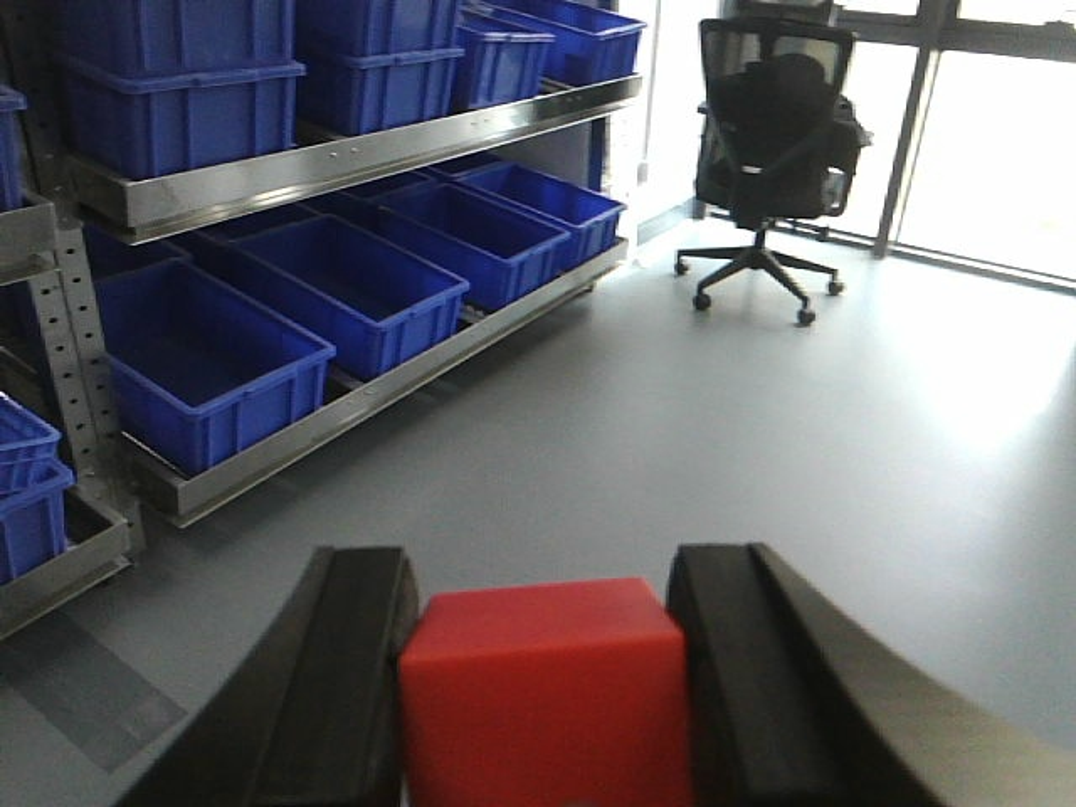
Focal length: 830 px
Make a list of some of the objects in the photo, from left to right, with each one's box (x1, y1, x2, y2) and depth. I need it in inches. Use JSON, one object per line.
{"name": "blue plastic bin", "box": [0, 459, 74, 585], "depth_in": 48.6}
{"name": "metal shelf rack", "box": [0, 0, 642, 639], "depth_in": 45.6}
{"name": "blue plastic bin", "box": [62, 57, 304, 178], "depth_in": 49.2}
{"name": "blue plastic bin", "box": [98, 261, 335, 474], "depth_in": 70.9}
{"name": "blue plastic bin", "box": [202, 217, 467, 380], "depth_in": 84.4}
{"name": "blue plastic bin", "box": [298, 49, 462, 134], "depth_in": 61.9}
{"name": "blue plastic bin", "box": [377, 185, 568, 309], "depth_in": 99.2}
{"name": "blue plastic bin", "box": [452, 10, 555, 111], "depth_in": 76.6}
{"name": "blue plastic bin", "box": [459, 163, 625, 271], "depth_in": 100.5}
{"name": "blue plastic bin", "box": [477, 0, 646, 86], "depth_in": 91.0}
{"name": "black office chair", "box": [676, 17, 868, 324], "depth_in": 107.1}

